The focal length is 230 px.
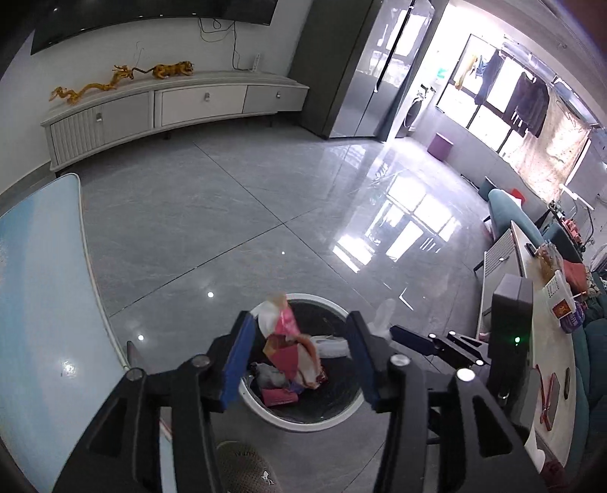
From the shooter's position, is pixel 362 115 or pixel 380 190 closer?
pixel 380 190

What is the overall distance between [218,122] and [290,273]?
136.7 cm

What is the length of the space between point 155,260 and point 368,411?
0.812 metres

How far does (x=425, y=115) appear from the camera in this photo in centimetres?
282.7

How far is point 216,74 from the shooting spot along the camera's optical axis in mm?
1064

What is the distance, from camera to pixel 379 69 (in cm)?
136.7

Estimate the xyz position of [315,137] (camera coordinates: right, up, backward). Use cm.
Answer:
(12.1, 95.6, -171.3)

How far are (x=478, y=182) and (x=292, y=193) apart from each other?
3.371 metres

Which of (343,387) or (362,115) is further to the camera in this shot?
(362,115)

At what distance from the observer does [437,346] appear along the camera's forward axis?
7.37 inches

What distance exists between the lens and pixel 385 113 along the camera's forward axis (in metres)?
1.959

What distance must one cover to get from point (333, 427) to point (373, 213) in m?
1.044

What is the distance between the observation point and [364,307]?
796mm

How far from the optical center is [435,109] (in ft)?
8.771

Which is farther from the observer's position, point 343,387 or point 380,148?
point 380,148

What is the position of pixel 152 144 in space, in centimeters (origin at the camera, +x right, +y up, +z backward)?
(-88.9, 66.9, -107.9)

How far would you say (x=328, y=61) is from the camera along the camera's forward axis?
1.296m
